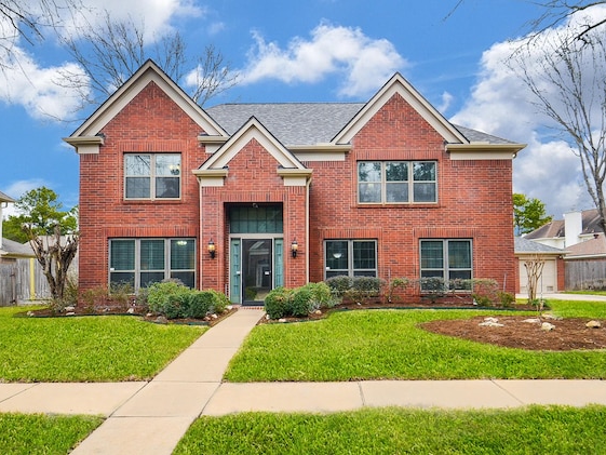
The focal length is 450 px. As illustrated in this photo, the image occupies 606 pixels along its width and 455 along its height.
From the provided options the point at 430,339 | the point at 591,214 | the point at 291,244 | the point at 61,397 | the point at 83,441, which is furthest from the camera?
the point at 591,214

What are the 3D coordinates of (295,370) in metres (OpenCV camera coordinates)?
(-0.11, 2.12, 6.65)

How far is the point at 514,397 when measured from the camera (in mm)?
5456

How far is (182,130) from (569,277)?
23.5m

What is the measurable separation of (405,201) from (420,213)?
674mm

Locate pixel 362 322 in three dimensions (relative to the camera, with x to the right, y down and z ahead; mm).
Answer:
(1390, 2219, 10405)

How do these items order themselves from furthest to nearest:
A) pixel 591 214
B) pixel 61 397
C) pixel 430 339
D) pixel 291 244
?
pixel 591 214
pixel 291 244
pixel 430 339
pixel 61 397

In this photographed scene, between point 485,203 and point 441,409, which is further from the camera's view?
point 485,203

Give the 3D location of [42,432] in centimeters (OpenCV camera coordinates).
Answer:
(-265, 209, 465)

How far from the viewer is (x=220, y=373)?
268 inches

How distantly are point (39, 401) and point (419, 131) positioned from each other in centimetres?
1364

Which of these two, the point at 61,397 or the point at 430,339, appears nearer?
the point at 61,397

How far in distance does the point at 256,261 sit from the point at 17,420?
1016 centimetres

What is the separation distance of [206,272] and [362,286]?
197 inches

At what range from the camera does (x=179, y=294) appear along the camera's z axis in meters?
11.7

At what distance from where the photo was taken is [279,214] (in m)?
15.1

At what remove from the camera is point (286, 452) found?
4074mm

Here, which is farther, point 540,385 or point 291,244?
point 291,244

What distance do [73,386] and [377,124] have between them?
12.5 meters

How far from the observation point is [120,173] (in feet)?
51.3

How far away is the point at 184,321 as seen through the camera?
1120cm

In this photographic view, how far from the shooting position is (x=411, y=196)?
15711 mm

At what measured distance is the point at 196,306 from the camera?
11.4m
